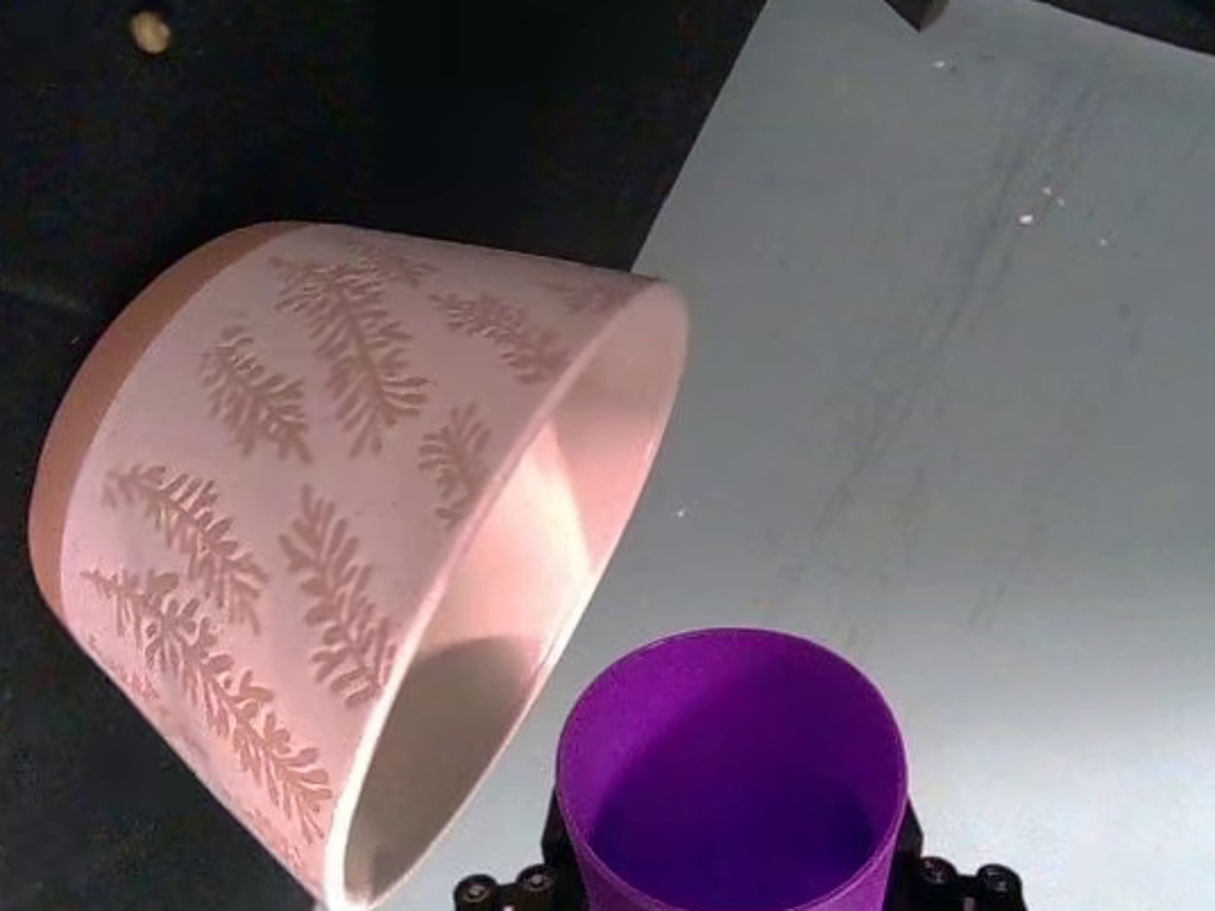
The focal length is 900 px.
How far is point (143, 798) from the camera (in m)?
0.231
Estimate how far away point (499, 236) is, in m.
0.272
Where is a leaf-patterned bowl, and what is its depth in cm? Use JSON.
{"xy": [236, 461], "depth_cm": 13.0}
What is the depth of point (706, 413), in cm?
70.8
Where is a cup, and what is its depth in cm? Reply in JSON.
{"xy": [728, 812], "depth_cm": 16.4}
